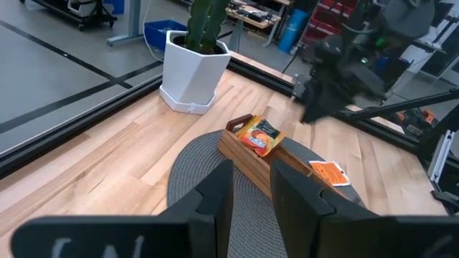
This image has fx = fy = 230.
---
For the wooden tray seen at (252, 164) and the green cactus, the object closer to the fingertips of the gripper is the wooden tray.
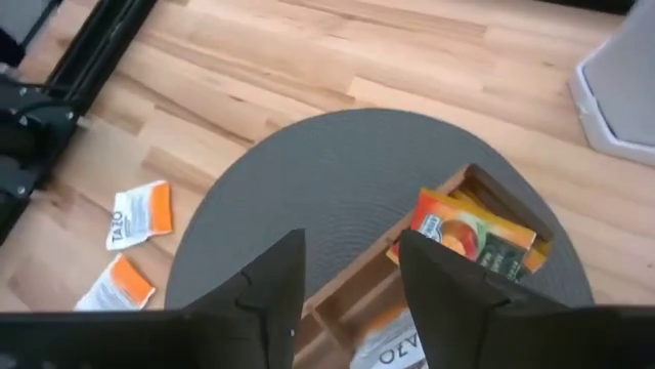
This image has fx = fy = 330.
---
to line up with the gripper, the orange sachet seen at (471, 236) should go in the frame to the left.
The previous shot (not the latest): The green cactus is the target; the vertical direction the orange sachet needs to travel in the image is up.
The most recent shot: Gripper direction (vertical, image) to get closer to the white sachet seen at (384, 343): down.
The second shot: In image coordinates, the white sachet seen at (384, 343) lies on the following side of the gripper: right.
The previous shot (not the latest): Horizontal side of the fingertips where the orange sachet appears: right
